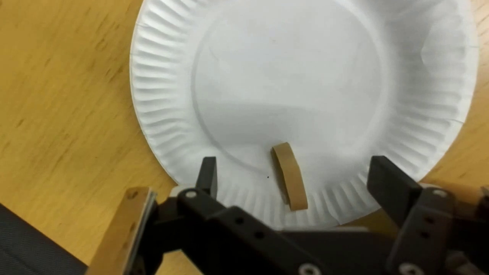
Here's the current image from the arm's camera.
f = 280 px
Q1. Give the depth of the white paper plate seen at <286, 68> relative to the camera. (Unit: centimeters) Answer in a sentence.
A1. Seen from the camera, the white paper plate seen at <286, 68> lies at a depth of 19.9 cm.

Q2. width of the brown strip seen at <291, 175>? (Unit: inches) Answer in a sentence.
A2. The width across the brown strip seen at <291, 175> works out to 0.6 in.

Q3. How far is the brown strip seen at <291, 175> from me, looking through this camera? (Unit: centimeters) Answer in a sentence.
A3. Looking through the camera, the brown strip seen at <291, 175> is about 21.5 cm away.

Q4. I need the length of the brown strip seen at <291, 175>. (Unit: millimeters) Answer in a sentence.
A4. Tip to tip, the brown strip seen at <291, 175> measures about 57 mm.

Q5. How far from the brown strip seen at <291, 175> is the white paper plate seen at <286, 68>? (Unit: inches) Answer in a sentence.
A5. Going straight from the white paper plate seen at <286, 68> to the brown strip seen at <291, 175> covers 3.1 in.

